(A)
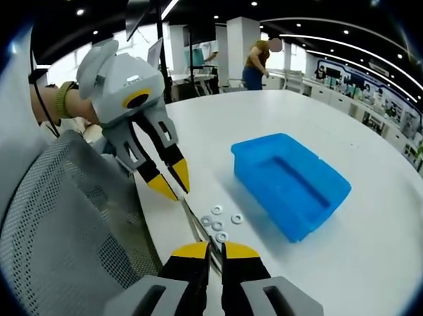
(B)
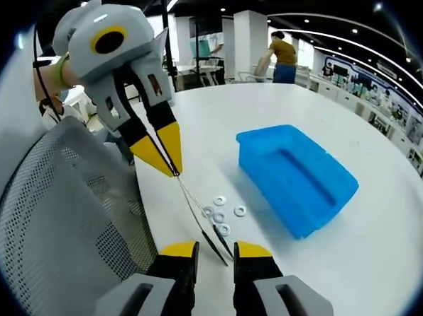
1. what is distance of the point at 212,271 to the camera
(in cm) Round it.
12 cm
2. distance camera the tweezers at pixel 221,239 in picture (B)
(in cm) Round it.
15 cm
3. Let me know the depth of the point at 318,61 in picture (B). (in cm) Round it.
354 cm
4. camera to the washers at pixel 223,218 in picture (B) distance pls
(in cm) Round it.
17 cm
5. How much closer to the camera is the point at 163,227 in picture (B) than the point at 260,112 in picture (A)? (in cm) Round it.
35 cm
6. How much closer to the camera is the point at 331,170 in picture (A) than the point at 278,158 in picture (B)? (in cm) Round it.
8 cm
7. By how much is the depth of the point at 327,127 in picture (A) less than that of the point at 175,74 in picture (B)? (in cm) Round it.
33 cm
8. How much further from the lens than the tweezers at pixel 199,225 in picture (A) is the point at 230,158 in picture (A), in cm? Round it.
11 cm
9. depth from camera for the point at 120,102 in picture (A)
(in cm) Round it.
10 cm
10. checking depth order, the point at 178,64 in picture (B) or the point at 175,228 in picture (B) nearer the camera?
The point at 175,228 in picture (B)
